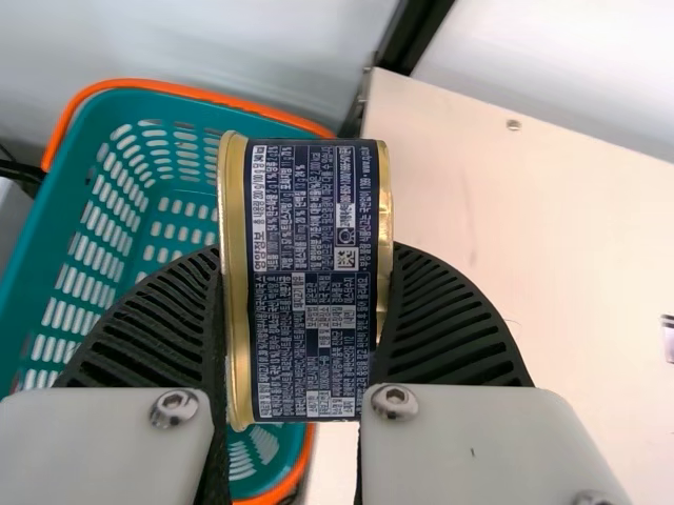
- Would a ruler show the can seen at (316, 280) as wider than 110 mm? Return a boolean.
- false
